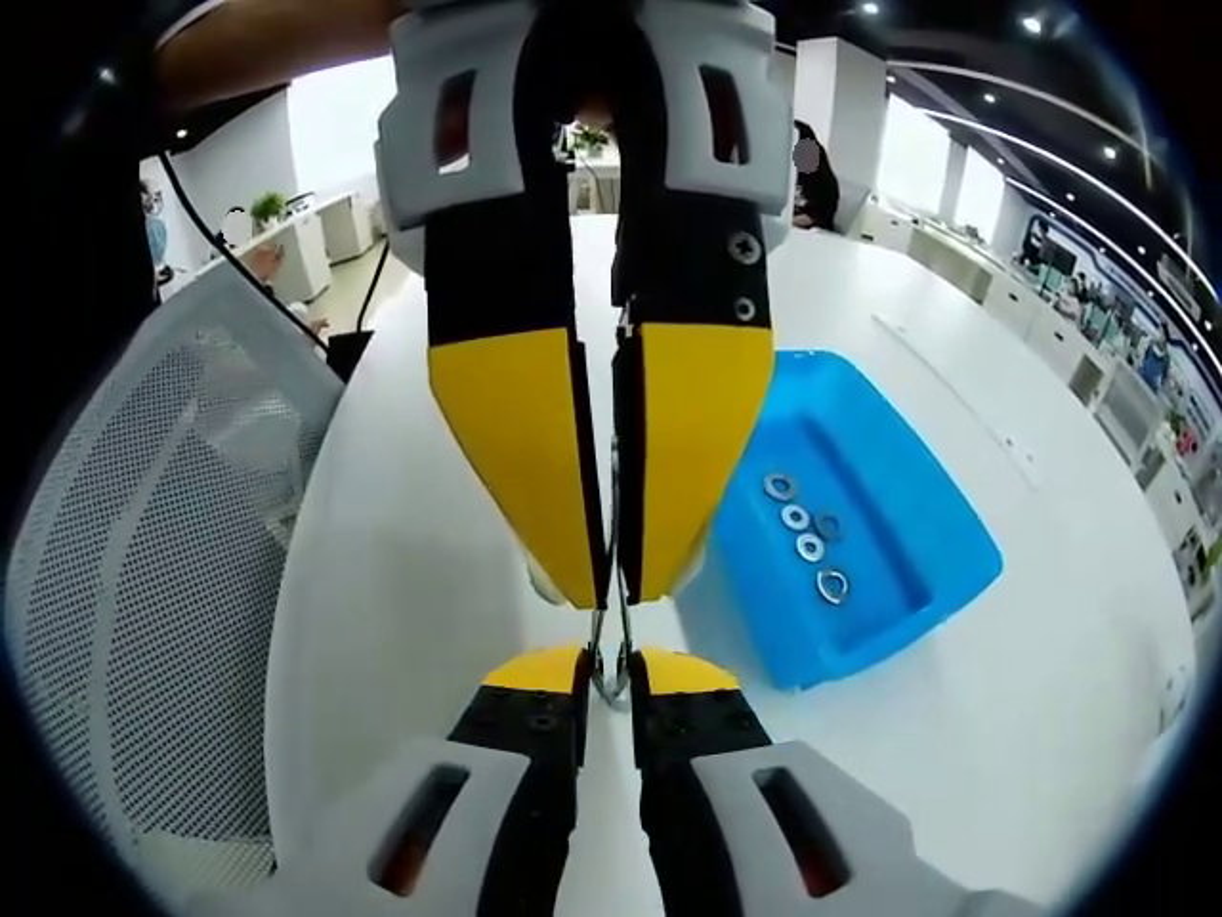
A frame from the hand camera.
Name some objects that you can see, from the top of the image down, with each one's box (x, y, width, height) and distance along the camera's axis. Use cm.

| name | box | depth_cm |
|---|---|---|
| green potted plant | [573, 122, 38, 35] | 225.2 |
| blue plastic tray | [714, 352, 288, 338] | 17.2 |
| metal washer | [764, 474, 34, 28] | 21.0 |
| metal washer | [781, 502, 30, 31] | 19.6 |
| metal washer | [813, 512, 29, 31] | 19.3 |
| metal washer | [794, 533, 31, 31] | 18.3 |

